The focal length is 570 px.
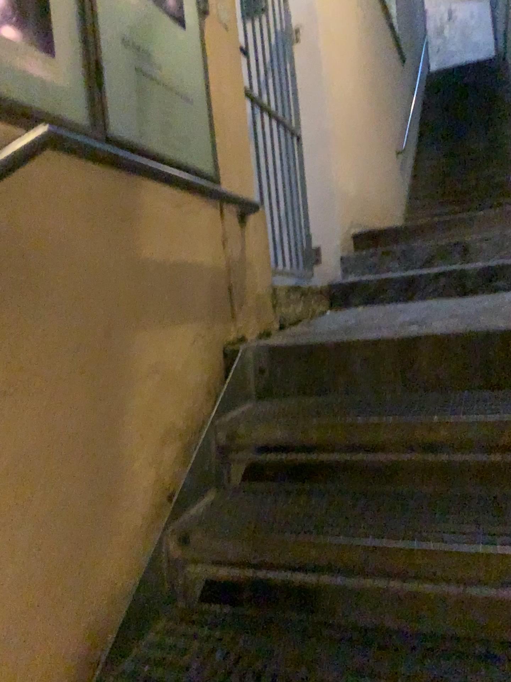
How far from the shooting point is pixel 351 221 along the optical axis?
3.90 m

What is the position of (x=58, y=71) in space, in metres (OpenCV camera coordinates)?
(-0.42, -0.56, 1.22)

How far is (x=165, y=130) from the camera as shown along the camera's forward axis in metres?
1.60

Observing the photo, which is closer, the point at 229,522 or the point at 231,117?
the point at 229,522

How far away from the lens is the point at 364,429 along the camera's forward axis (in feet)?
4.44

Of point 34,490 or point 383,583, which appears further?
point 383,583

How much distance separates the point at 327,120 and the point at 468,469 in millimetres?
2932

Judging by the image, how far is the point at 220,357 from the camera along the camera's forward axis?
188 centimetres

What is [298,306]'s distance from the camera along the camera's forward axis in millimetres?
2670

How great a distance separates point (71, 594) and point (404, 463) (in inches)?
31.1

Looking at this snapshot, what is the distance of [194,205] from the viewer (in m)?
1.75

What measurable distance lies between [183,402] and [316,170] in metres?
2.41

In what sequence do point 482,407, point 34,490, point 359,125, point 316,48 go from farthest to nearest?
point 359,125 → point 316,48 → point 482,407 → point 34,490

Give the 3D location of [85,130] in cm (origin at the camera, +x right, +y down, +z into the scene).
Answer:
(-38, -45, 127)

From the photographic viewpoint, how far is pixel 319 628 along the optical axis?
1.12m

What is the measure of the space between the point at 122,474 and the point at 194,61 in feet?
4.29

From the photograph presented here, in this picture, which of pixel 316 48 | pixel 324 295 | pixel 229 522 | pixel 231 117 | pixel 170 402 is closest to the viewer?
pixel 229 522

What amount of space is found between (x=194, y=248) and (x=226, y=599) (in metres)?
1.00

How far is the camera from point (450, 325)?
218 centimetres

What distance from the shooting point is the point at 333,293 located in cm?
312

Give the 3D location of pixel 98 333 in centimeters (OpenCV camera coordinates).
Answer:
(-34, 0, 124)

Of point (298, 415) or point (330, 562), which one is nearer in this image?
point (330, 562)

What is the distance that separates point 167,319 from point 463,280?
1.96 metres
